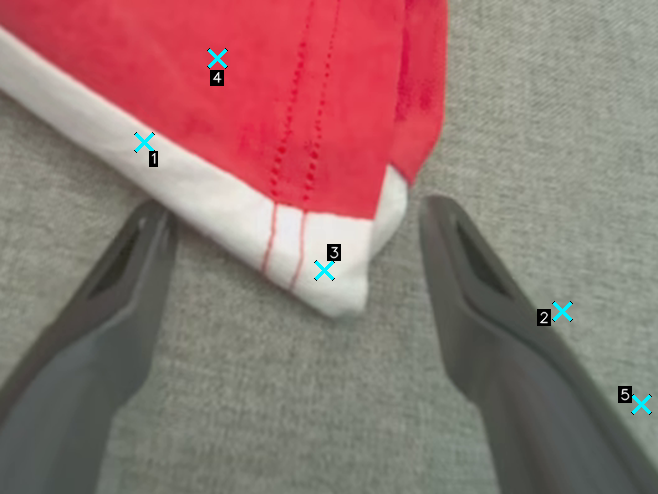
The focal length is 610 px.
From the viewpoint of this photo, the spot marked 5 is 0.12 metres away.
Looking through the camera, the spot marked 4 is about 0.10 metres away.
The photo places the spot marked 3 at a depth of 0.10 metres.
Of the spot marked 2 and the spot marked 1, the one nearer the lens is the spot marked 1.
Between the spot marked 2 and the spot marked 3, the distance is 0.05 metres.
